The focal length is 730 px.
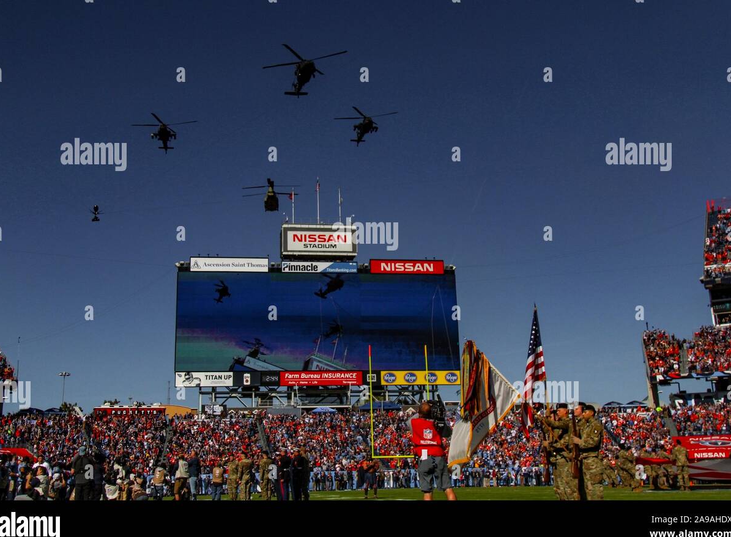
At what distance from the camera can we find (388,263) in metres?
60.2

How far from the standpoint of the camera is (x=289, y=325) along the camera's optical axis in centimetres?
5725

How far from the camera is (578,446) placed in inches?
488

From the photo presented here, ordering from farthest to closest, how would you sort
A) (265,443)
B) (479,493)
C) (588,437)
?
1. (265,443)
2. (479,493)
3. (588,437)

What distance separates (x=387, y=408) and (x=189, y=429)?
1577 centimetres

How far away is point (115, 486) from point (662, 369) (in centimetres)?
5400

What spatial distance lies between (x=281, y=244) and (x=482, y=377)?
150 ft

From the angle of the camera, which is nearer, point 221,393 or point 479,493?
point 479,493

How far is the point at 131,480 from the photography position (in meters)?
20.3

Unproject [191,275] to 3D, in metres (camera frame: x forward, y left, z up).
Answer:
(57.09, 13.61, -0.58)

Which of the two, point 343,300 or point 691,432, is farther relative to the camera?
point 343,300

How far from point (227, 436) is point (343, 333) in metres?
12.1

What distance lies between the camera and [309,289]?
58.2m

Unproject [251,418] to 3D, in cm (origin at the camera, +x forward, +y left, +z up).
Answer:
(5509, 864, -1136)

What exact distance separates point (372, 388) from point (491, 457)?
16233mm

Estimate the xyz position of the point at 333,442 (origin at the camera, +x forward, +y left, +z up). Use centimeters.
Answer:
(5019, 223, -1199)

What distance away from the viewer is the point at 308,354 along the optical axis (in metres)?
57.0

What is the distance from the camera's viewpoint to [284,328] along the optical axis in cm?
5710

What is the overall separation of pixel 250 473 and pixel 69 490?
6.27 meters

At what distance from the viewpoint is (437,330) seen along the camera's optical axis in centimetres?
5814

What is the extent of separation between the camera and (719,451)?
27.4 metres
